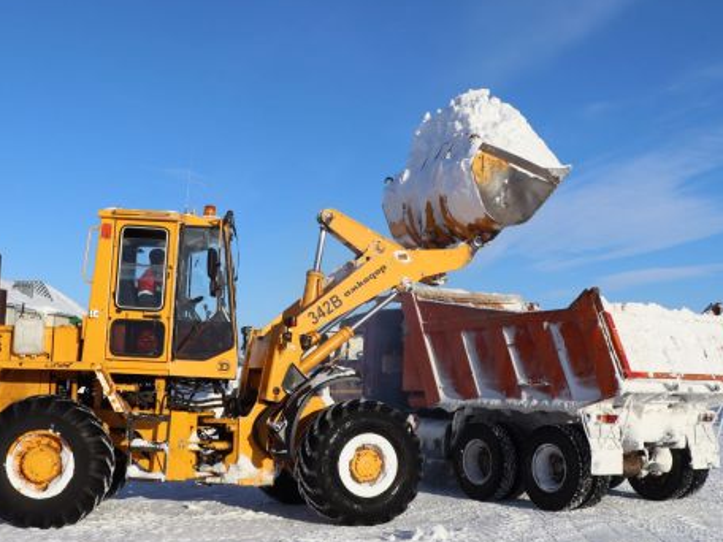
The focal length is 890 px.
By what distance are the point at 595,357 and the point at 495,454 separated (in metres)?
1.65

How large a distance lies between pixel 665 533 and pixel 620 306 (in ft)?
7.17

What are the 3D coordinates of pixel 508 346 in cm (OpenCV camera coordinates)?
(158, 81, 951)

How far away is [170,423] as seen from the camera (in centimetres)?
805

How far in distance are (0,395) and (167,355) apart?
1.71 metres

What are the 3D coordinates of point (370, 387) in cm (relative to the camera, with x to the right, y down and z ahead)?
(12, 153, 1162)

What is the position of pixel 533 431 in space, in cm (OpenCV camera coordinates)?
(180, 168, 924)

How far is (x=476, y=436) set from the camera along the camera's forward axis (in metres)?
9.75

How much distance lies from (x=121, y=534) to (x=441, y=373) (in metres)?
4.29

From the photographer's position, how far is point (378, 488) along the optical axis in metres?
7.95

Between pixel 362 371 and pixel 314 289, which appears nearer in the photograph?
pixel 314 289

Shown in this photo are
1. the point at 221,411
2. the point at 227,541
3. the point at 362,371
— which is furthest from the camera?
the point at 362,371

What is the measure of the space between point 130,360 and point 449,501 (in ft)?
12.4

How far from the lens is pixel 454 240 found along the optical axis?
9.19 meters

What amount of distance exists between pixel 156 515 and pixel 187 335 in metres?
1.76

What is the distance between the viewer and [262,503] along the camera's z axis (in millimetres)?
9383

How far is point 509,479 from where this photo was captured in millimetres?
9322

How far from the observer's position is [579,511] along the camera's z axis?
8.85 metres

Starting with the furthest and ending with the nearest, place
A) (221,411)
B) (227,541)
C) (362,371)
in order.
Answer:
(362,371)
(221,411)
(227,541)

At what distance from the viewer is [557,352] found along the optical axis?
897cm

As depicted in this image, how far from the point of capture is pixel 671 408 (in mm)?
9191

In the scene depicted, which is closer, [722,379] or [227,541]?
[227,541]
